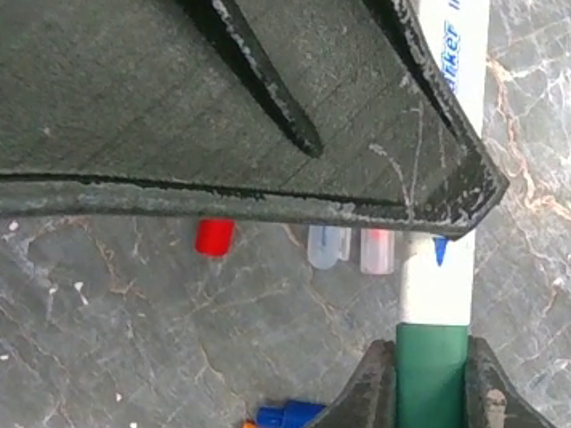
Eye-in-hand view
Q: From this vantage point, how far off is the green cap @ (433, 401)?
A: 4.5 inches
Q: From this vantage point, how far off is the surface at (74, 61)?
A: 3.4 inches
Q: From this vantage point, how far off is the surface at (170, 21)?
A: 3.6 inches
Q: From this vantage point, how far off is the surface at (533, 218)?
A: 10.0 inches
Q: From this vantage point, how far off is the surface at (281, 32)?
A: 3.9 inches
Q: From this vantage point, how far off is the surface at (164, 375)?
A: 11.3 inches
